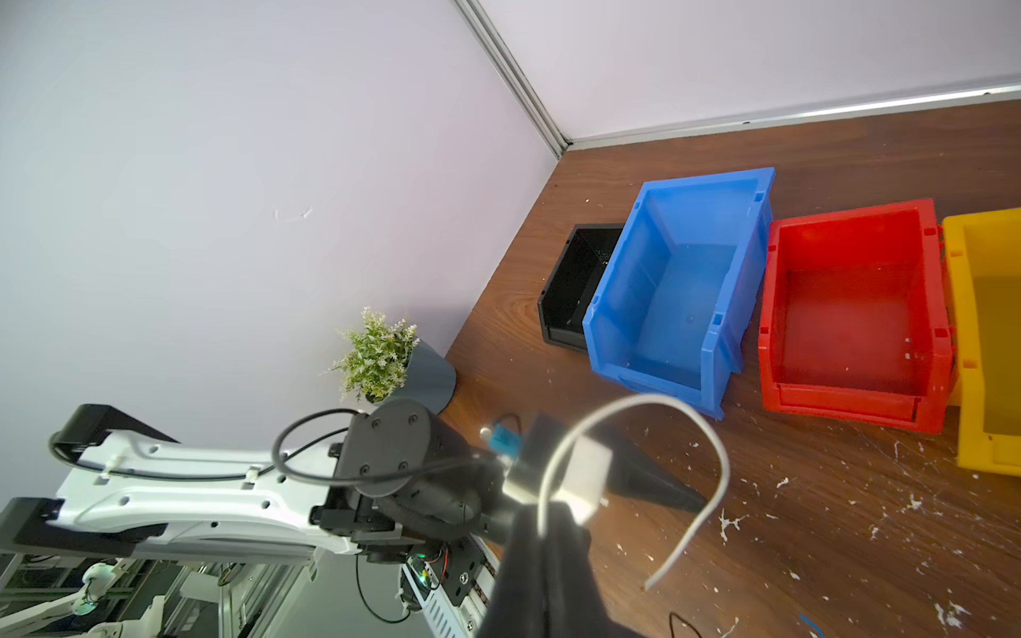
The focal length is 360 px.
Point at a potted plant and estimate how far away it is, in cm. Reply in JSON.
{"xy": [391, 366], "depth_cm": 58.8}
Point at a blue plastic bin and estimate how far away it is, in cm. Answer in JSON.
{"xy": [668, 315], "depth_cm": 50.1}
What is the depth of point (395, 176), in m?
0.670
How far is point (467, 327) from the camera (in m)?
0.768
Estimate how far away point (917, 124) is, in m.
0.428
